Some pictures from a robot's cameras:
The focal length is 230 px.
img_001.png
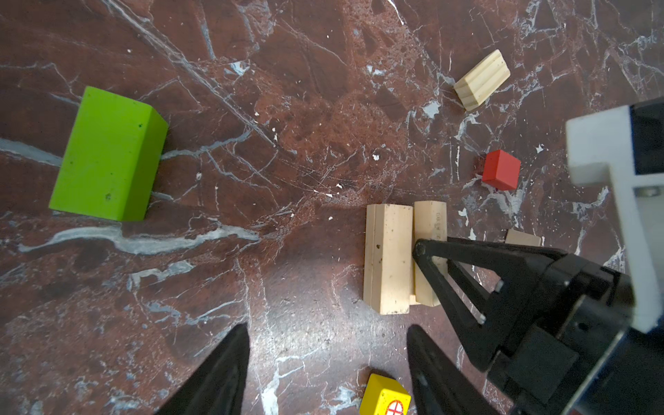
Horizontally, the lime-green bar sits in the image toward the left.
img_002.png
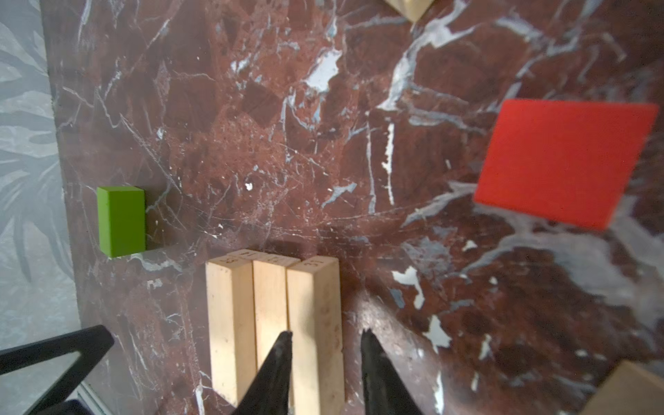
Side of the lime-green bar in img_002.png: left.
